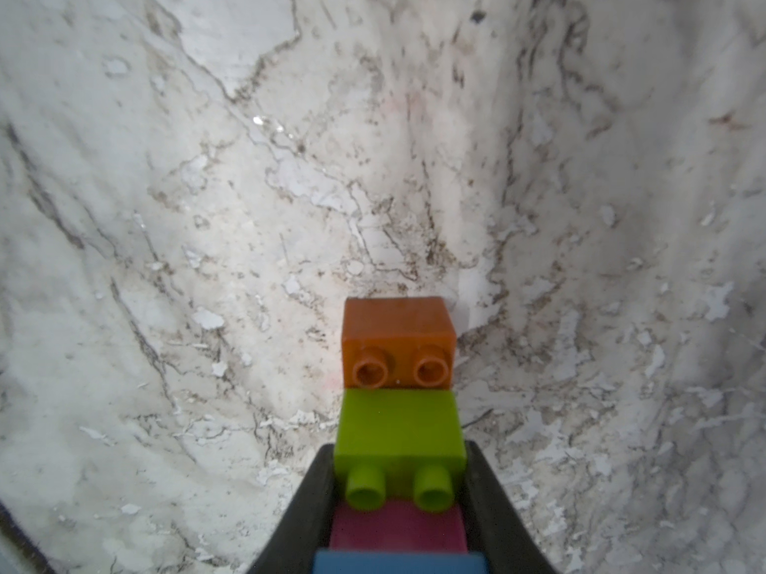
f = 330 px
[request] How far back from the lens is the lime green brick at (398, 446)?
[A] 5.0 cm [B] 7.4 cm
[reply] B
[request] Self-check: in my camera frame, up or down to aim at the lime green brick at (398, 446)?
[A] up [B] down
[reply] A
